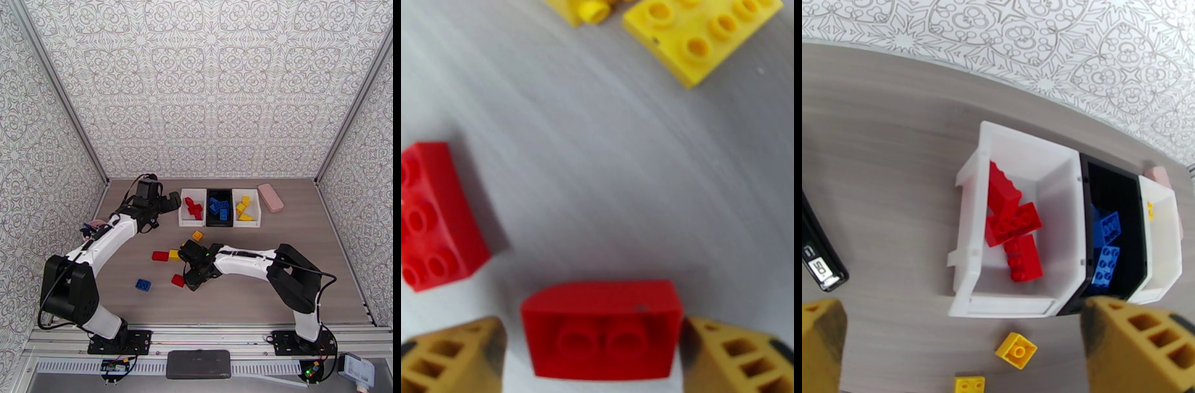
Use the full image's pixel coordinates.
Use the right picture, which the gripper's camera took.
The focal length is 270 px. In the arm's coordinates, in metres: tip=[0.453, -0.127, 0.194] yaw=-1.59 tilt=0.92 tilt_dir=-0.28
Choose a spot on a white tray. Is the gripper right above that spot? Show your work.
White tray: pixel (1165, 246)
Going straight down, the gripper lands at: (902, 303)
Gap right in the picture ≈ 0.399 m
Gap up in the picture ≈ 0.049 m
Picture right, in the arm's axes = (cos(yaw), sin(yaw)) = (cos(-1.59), sin(-1.59)) = (-0.019, -1.000)
Picture up, in the arm's axes = (-sin(yaw), cos(yaw)) = (1.000, -0.019)
Move = gap right × picture right + gap up × picture up = 0.399 × (-0.019, -1.000) + 0.049 × (1.000, -0.019) = (0.041, -0.400) m
Goal = tip + move = (0.453, -0.127) + (0.041, -0.400) = (0.494, -0.527) m
Length of the move = √(0.041² + (-0.400)²) = 0.402 m
Lined up (within 0.02 m)? 0.402 ≥ 0.02, so no
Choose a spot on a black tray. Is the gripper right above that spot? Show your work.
Black tray: pixel (1132, 259)
Going straight down, the gripper lands at: (902, 303)
Gap right in the picture ≈ 0.276 m
Gap up in the picture ≈ 0.033 m
Picture right, in the arm's axes = (cos(yaw), sin(yaw)) = (cos(-1.59), sin(-1.59)) = (-0.019, -1.000)
Picture up, in the arm's axes = (-sin(yaw), cos(yaw)) = (1.000, -0.019)
Move = gap right × picture right + gap up × picture up = 0.276 × (-0.019, -1.000) + 0.033 × (1.000, -0.019) = (0.028, -0.277) m
Goal = tip + move = (0.453, -0.127) + (0.028, -0.277) = (0.481, -0.404) m
Length of the move = √(0.028² + (-0.277)²) = 0.278 m
Lined up (within 0.02 m)? 0.278 ≥ 0.02, so no
